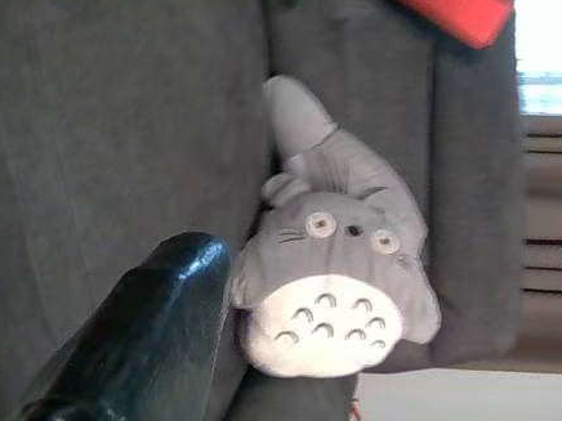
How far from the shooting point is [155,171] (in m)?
0.52

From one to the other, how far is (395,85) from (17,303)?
67.6cm

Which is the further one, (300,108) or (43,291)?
(300,108)

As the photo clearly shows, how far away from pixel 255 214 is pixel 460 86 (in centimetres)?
47.9

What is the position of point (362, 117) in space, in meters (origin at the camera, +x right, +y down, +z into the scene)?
(0.143, -0.160, 0.893)

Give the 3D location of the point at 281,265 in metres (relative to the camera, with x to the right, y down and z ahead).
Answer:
(0.002, 0.074, 0.688)

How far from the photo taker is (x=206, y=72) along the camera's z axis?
1.918 feet

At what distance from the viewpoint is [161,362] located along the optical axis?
67 mm

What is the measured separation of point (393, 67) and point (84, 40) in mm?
575

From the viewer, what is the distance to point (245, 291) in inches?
26.70

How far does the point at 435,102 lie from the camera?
0.96m

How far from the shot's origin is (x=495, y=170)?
38.41 inches

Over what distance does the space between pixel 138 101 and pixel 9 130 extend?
0.364 ft

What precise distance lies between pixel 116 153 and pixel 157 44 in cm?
11.6

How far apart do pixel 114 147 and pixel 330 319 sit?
0.38 metres

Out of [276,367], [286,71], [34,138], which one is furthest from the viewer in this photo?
[286,71]

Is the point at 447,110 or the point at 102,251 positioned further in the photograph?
the point at 447,110

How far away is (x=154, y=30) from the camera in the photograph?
0.51m

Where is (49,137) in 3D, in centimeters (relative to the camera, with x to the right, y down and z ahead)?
(-19.9, -6.3, 46.7)

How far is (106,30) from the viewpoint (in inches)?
18.90

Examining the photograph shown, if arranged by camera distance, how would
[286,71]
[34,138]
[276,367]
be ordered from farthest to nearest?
1. [286,71]
2. [276,367]
3. [34,138]

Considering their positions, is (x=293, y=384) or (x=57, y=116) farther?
(x=293, y=384)

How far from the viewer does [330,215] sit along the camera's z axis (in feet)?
2.44
